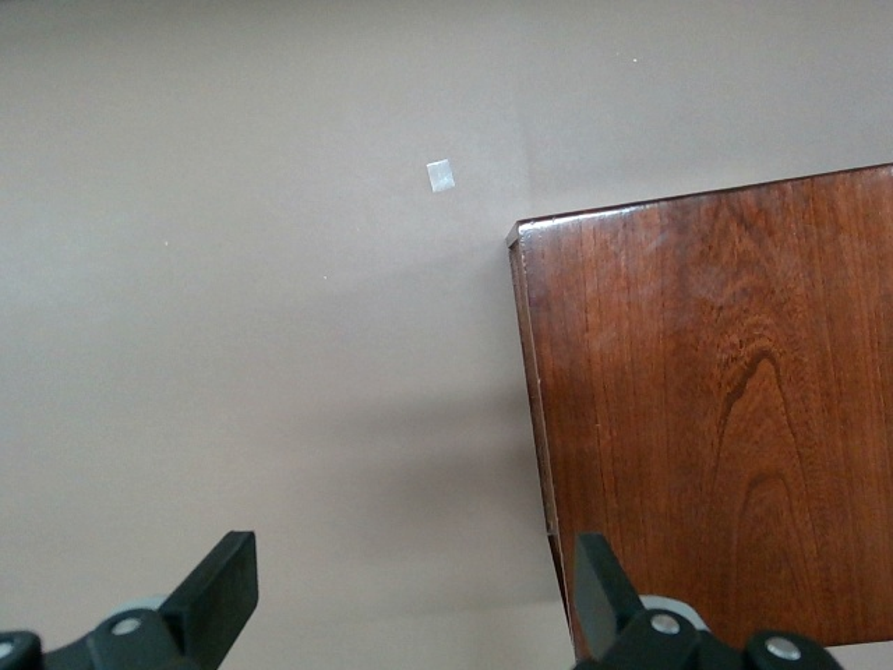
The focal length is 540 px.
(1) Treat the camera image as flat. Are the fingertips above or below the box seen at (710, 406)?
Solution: below
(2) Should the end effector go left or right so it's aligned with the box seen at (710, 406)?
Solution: right
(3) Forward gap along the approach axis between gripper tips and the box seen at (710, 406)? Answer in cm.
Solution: 21.4 cm
